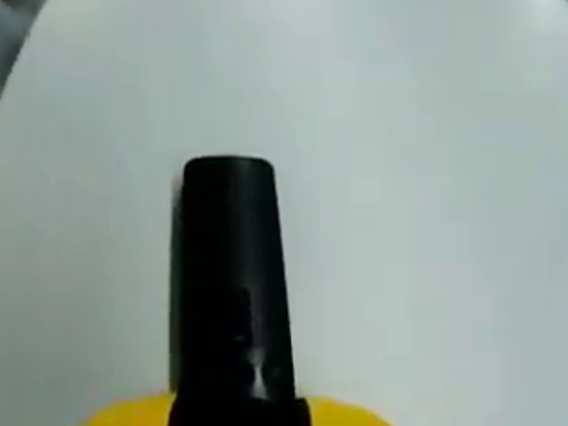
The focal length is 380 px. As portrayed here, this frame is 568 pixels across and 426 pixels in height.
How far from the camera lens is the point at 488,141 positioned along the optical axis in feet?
0.650

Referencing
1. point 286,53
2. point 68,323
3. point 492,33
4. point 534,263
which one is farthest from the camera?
point 492,33

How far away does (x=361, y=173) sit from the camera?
17.4 cm

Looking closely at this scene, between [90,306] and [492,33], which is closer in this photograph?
[90,306]

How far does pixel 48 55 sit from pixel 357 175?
195 mm

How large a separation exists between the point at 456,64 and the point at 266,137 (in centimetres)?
15.2

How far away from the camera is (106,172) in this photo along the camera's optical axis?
0.157 m

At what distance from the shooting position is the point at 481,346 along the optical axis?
0.465ft

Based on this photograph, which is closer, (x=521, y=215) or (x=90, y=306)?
(x=90, y=306)

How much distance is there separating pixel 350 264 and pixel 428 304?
3.8 centimetres

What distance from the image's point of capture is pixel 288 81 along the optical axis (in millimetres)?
197

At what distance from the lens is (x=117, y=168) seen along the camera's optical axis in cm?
15.9

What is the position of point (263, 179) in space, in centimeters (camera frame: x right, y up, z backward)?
(-0.8, 1.2, -14.2)

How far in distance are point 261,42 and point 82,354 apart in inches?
7.37

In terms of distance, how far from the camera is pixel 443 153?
18.7cm

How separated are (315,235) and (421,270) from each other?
0.157ft

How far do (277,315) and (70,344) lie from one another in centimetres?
7.8

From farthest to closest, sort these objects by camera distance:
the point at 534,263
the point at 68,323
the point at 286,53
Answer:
the point at 286,53, the point at 534,263, the point at 68,323

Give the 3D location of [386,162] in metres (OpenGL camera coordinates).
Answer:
(0.050, 0.024, -0.179)

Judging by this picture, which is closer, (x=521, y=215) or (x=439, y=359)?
(x=439, y=359)

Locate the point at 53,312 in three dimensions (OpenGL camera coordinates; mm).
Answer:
(-88, -39, -126)

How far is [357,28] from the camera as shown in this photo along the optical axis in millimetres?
231

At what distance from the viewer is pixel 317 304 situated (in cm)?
14.3
